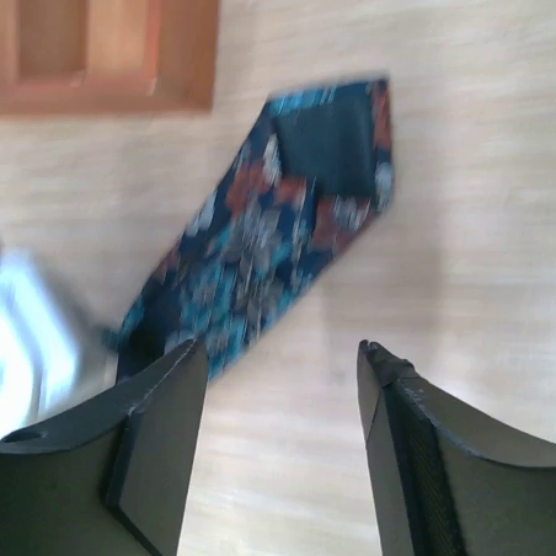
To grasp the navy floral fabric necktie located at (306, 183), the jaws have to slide right.
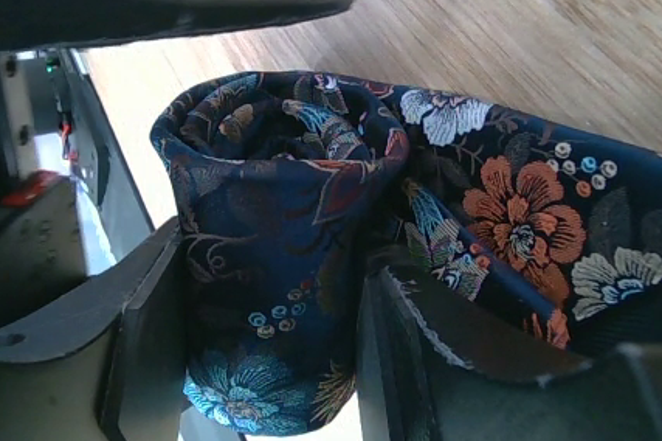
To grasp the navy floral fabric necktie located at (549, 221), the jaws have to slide right.
